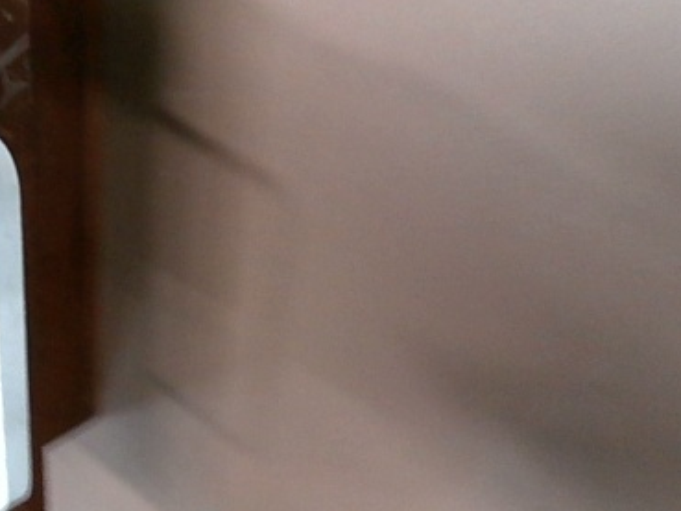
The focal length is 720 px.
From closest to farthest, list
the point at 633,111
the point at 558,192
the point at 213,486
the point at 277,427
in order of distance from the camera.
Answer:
1. the point at 633,111
2. the point at 558,192
3. the point at 277,427
4. the point at 213,486

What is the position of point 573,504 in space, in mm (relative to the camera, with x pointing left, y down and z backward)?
(-110, 118, -339)

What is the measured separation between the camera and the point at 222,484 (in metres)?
0.475

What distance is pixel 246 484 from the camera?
18.17 inches

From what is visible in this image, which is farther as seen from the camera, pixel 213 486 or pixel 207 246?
pixel 213 486

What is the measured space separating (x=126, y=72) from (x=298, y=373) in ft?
0.642

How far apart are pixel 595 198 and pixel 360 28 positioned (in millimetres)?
123

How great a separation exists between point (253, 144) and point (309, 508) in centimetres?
22.6

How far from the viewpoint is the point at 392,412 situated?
14.95 inches

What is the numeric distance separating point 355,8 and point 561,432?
0.694ft

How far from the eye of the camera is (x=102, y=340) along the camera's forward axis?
495 mm

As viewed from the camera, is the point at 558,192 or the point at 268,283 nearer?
the point at 558,192

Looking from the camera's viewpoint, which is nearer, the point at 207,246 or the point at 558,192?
the point at 558,192

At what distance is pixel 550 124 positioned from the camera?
29.4 centimetres

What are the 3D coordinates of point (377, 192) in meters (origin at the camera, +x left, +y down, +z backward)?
(-0.017, -0.029, -0.344)

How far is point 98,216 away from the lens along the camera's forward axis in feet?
1.489

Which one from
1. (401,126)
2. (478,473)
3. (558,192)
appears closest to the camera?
(558,192)

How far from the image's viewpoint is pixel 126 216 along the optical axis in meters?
0.441

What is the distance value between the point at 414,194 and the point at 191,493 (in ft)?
0.965

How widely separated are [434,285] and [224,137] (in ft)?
0.447

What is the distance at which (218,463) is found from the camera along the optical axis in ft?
1.544

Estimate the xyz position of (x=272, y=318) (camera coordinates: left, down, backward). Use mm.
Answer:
(39, 36, -404)

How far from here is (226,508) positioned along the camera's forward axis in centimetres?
48.2
